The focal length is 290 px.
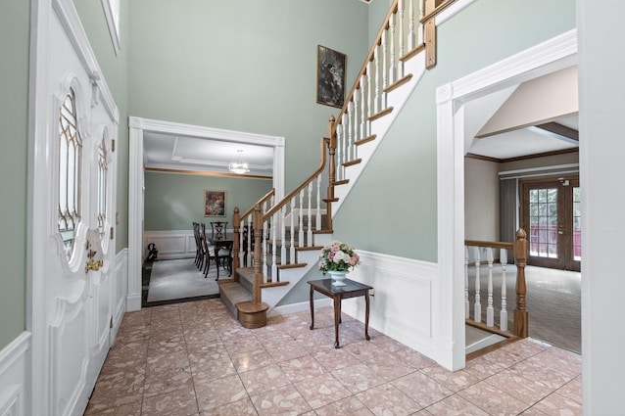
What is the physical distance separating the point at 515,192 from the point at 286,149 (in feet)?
20.2

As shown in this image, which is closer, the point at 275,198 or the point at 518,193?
the point at 275,198

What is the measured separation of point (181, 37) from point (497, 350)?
537cm

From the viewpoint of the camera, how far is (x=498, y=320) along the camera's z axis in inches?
138

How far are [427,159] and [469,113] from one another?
1.18 meters

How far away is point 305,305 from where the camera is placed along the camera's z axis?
12.1ft

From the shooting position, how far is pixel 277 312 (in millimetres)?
3522

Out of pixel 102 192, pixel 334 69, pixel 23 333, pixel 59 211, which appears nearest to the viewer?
pixel 23 333

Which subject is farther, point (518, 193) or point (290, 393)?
point (518, 193)

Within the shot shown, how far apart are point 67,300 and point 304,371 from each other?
5.48 feet

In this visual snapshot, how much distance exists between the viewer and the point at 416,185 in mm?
2646

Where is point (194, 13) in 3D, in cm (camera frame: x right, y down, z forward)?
(-171, -282, 416)

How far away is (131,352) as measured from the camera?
258 centimetres

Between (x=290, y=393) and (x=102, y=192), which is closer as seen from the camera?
(x=290, y=393)

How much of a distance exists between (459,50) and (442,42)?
8.7 inches

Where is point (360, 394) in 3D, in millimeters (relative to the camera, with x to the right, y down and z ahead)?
(332, 1306, 2010)

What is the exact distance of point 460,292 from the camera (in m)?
2.37

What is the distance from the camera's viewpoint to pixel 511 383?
7.06 ft

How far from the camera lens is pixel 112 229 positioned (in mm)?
2676

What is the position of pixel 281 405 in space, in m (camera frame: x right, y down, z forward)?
(-0.20, 1.30, 1.89)

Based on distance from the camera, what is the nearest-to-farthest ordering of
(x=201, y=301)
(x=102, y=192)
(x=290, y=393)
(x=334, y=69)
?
(x=290, y=393) < (x=102, y=192) < (x=201, y=301) < (x=334, y=69)

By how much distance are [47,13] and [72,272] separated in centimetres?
124

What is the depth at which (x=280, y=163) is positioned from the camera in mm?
4719
